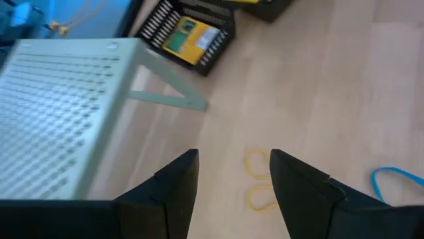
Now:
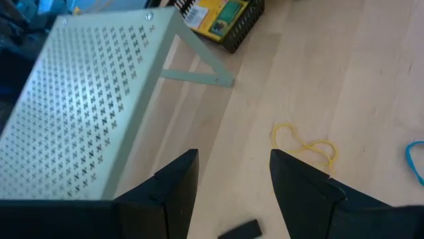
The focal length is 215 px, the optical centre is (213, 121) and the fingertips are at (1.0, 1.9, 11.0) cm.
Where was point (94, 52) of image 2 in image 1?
[56, 81]
